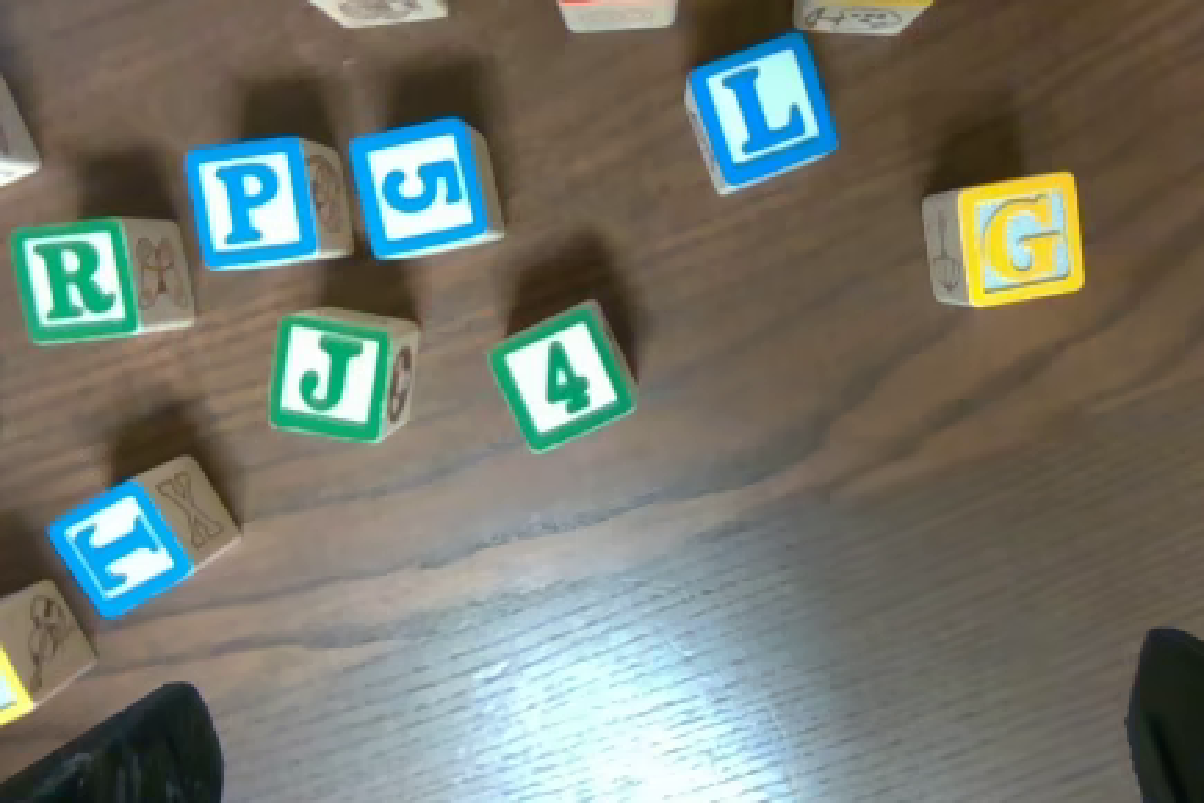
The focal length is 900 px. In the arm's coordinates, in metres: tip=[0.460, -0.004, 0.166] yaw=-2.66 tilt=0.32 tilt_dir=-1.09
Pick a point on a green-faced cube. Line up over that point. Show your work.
Green-faced cube: at (103, 275)
Where the gripper would land: (646, 457)
Gap right in the image ≈ -0.139 m
Gap up in the image ≈ 0.051 m
Image right, in the arm's axes = (cos(yaw), sin(yaw)) = (cos(-2.66), sin(-2.66)) = (-0.886, -0.463)
Image up, in the arm's axes = (-sin(yaw), cos(yaw)) = (0.463, -0.886)
Move = gap right × image right + gap up × image up = -0.139 × (-0.886, -0.463) + 0.051 × (0.463, -0.886) = (0.147, 0.019) m
Target = tip + move = (0.460, -0.004) + (0.147, 0.019) = (0.607, 0.015) m
Distance to move = √(0.147² + 0.019²) = 0.148 m
Already lined up (within 0.02 m)? 0.148 ≥ 0.02, so no
